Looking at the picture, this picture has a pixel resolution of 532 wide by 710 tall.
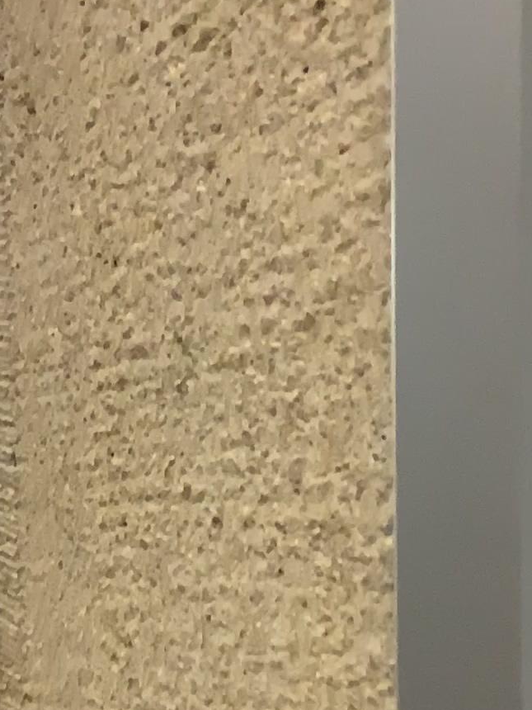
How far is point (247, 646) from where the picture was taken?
32 cm

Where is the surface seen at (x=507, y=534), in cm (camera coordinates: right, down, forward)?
(4, 3, 24)

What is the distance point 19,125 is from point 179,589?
0.16 meters

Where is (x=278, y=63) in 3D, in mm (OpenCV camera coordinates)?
(3, -66, 310)

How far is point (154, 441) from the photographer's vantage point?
1.16 feet

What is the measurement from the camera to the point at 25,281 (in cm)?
41

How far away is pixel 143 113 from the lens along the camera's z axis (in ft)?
1.16

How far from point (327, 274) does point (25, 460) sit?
0.16 metres

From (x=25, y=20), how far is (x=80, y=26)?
0.04 metres

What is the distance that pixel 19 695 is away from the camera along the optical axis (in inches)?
16.1

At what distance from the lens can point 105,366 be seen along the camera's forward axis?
0.37m

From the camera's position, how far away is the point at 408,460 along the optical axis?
26 cm

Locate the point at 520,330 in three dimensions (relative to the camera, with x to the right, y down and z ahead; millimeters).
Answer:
(45, -4, 236)

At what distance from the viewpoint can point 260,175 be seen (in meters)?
0.32

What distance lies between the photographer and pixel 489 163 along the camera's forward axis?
0.24 metres
